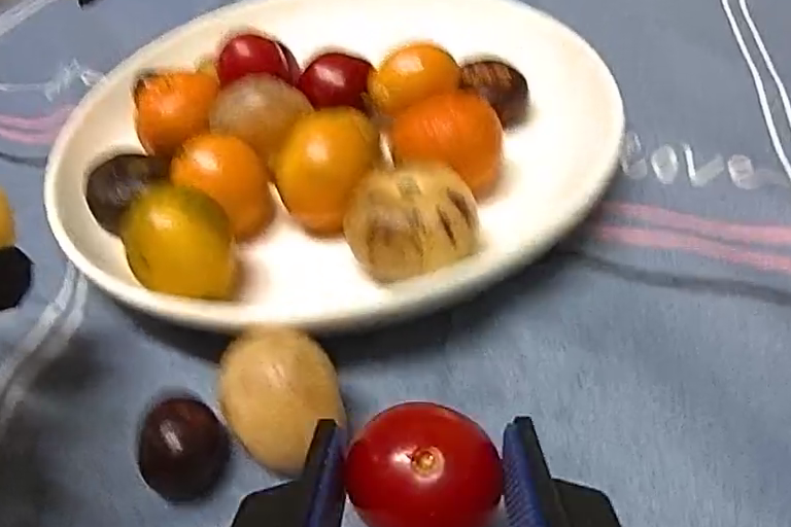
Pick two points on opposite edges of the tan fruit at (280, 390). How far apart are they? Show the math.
Actual span ≈ 3.5 cm
Edges: (234, 436), (323, 350)
Span in the image = √((323 − 234)² + (436 − 350)²) = 124 px
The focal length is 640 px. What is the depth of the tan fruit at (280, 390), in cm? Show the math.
Distance = focal length × actual span / span in the image = 640 × 3.5 / 124 = 18.1 cm
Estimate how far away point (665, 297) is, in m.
0.217
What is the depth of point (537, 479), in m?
0.098
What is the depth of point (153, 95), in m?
0.261
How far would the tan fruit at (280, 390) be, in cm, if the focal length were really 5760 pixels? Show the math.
Distance = focal length × actual span / span in the image = 5760 × 3.5 / 124 = 162.6 cm
